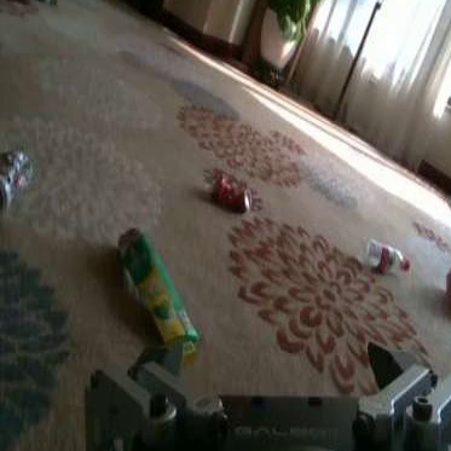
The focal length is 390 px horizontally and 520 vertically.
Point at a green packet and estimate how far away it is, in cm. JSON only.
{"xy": [143, 265], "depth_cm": 69.7}
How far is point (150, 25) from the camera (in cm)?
281.7
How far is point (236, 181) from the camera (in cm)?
129.8
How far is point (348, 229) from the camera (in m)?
1.443
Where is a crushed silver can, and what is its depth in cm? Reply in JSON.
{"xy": [11, 175], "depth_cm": 70.1}
